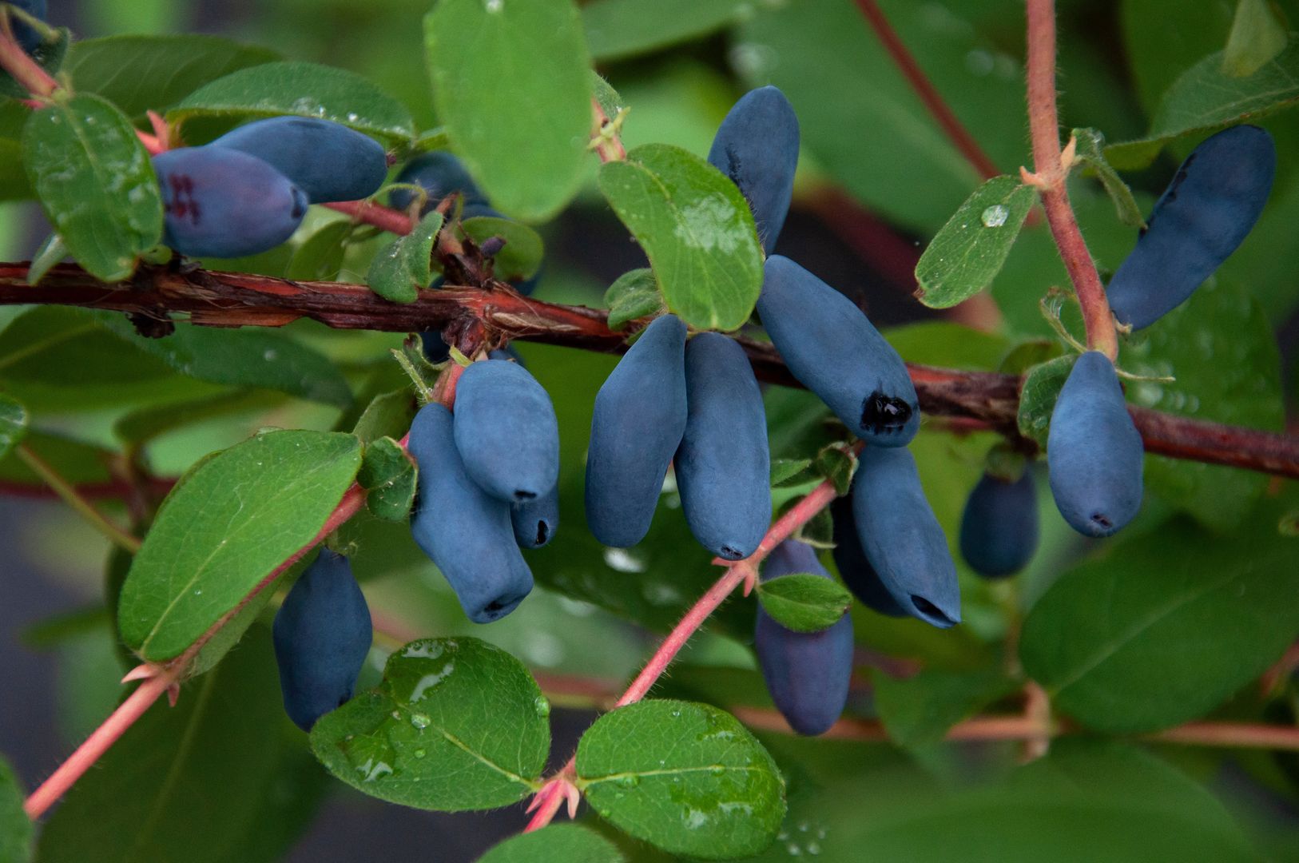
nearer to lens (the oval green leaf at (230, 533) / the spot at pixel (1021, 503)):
The oval green leaf at (230, 533)
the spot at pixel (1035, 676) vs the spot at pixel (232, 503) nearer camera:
The spot at pixel (232, 503)
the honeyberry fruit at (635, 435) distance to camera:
16.2 centimetres
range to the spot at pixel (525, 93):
14.9 centimetres
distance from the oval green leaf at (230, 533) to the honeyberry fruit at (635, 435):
3.8 centimetres
